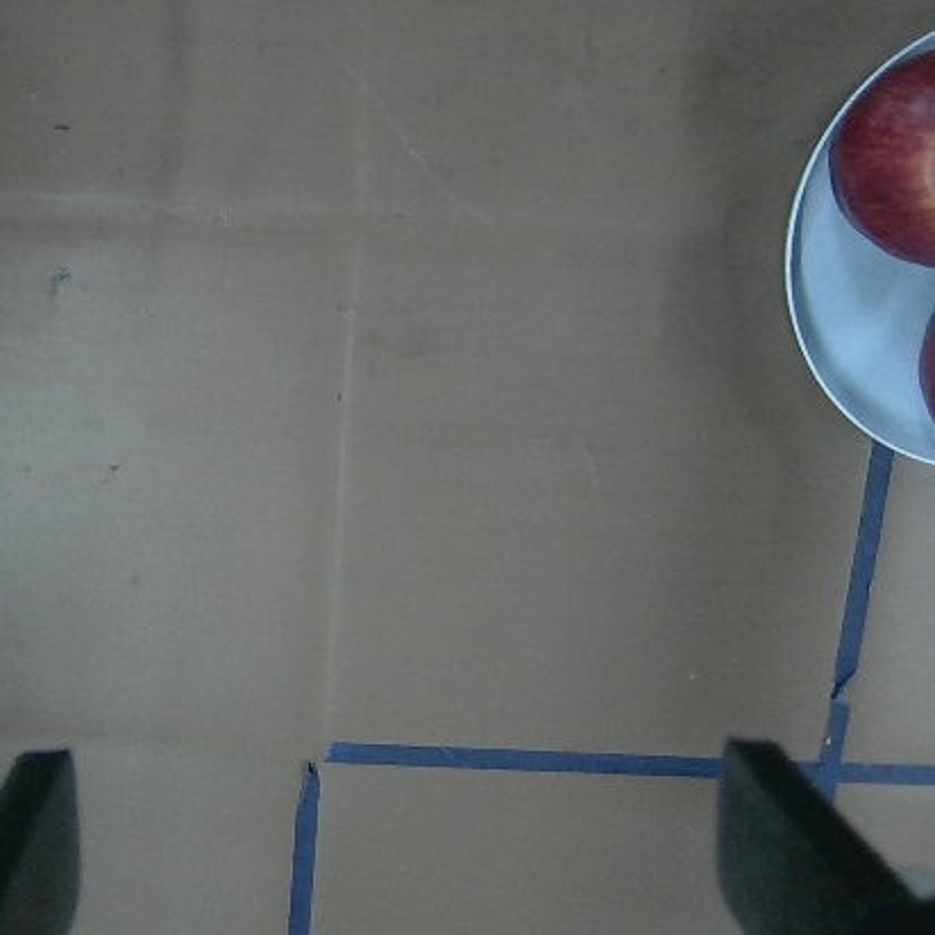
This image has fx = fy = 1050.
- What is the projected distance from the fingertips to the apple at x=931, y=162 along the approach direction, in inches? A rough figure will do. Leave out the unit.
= 8
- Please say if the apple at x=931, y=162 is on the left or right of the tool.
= right
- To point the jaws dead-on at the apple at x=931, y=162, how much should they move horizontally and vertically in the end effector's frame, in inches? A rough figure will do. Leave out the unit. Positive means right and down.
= (8, -5)
